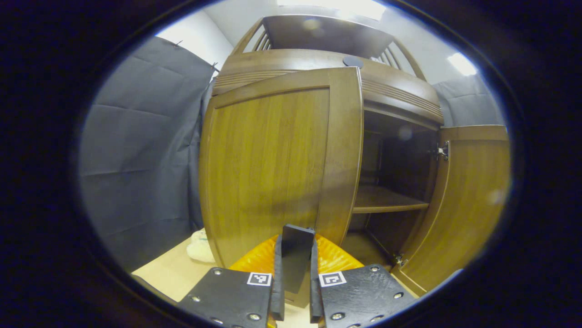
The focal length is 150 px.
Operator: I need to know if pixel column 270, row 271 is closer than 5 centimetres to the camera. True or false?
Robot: False
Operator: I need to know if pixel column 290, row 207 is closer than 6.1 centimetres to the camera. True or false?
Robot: False
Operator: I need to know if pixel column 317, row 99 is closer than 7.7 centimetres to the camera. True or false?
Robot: False
